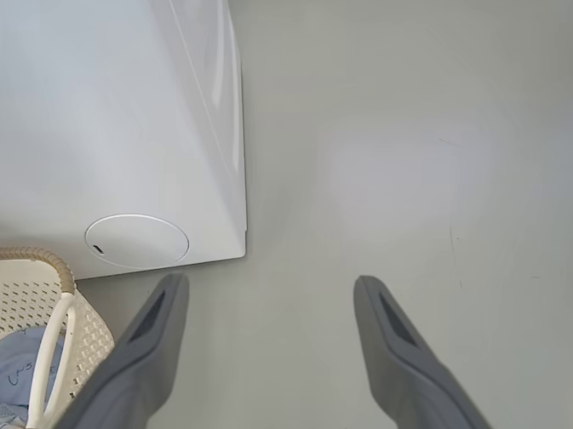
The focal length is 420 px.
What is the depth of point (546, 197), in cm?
46.3
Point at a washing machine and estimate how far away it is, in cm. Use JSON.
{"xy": [53, 82], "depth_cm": 27.6}
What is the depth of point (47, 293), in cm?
43.3
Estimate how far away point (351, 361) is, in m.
0.405
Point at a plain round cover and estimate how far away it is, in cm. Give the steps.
Pixel: (137, 239)
Endpoints: (85, 242), (188, 242)
Size in the image = 188 - 85 = 103 px
Physical size ≈ 10.6 cm
Depth = focal length · physical size / size in the image = 420 · 10.6 / 103 = 43.2 cm
